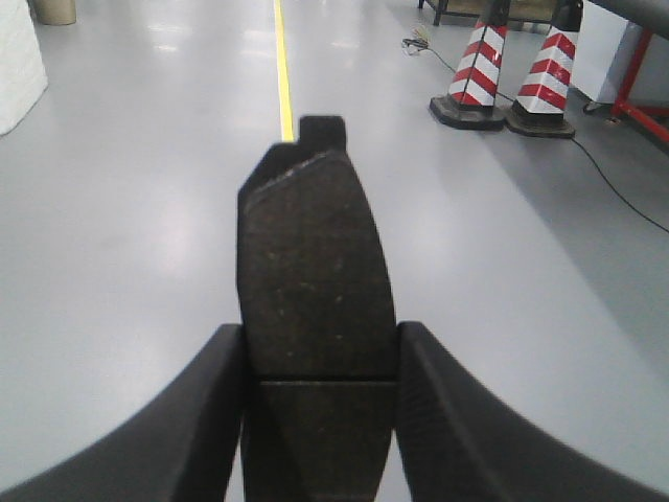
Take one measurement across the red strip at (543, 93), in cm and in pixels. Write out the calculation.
Actual size ≈ 24.1 cm
Edges: (522, 86), (566, 102)
Size in pixels = sqrt((566 - 522)^2 + (102 - 86)^2) = 47 px
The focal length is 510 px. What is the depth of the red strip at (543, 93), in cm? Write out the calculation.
Distance = focal length * actual size / size in pixels = 510 * 24.1 / 47 = 261.5 cm
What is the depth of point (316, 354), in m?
0.126
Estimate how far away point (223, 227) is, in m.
1.800
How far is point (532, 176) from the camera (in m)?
2.387
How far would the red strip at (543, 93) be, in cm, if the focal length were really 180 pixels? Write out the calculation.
Distance = focal length * actual size / size in pixels = 180 * 24.1 / 47 = 92.3 cm
